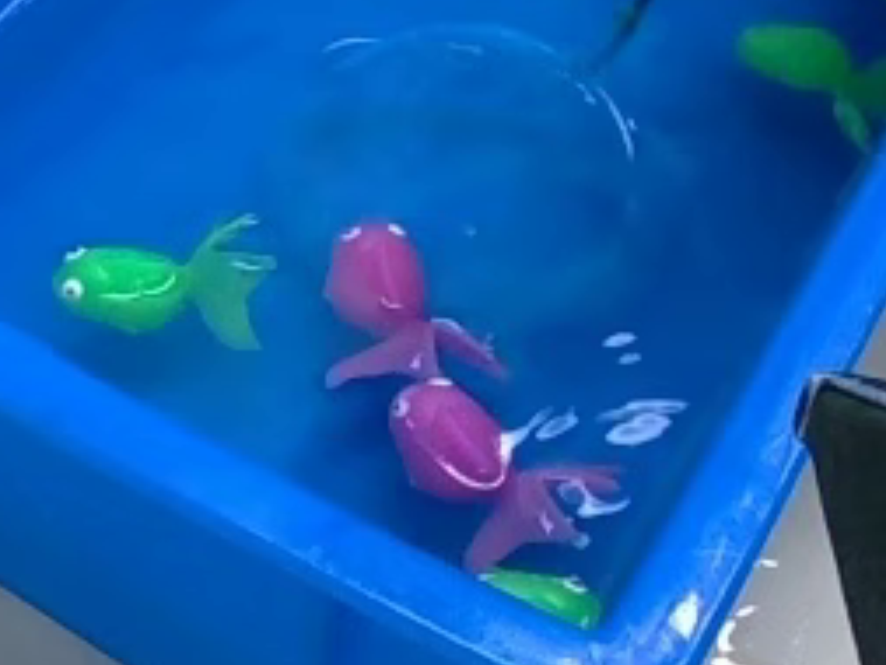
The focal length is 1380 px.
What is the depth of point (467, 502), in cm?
23.1
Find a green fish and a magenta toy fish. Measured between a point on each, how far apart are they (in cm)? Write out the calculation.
Green fish: at (124, 288), depth ≈ 24.4 cm
Magenta toy fish: at (453, 446), depth ≈ 22.8 cm
Difference in the image plane ≈ 6.3 cm
Depth difference = 24.4 - 22.8 = 1.6 cm
Straight-line distance = √(difference in the image plane² + depth difference²) = √(6.3² + 1.6²) = 6.5 cm
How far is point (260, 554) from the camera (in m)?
0.152
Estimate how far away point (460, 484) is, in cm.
22.8
